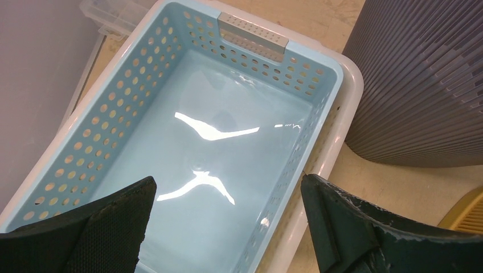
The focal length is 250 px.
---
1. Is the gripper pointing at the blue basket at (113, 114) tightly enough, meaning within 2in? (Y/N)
N.
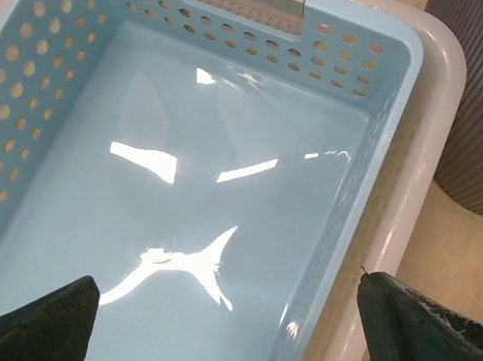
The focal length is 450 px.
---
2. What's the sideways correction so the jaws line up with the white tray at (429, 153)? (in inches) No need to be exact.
Best guess: 4in to the right.
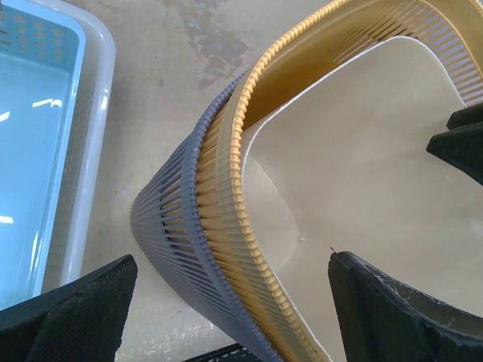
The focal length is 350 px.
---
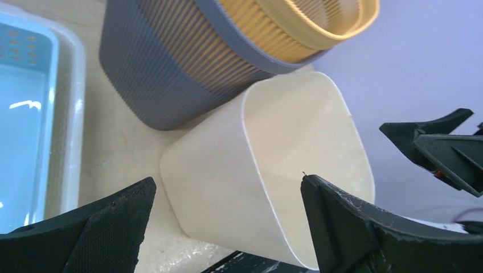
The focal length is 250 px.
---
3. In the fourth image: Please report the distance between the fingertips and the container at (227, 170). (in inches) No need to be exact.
Roughly 4in.
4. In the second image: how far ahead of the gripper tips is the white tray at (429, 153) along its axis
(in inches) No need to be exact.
It's 4in.
